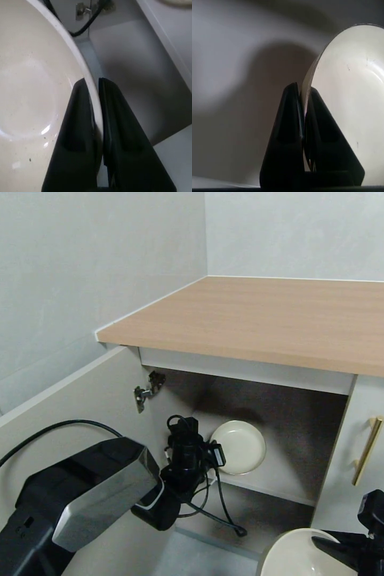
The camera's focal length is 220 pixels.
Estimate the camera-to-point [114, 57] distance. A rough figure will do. 61cm
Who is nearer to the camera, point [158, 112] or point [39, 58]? point [39, 58]
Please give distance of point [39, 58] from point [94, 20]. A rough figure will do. 47cm
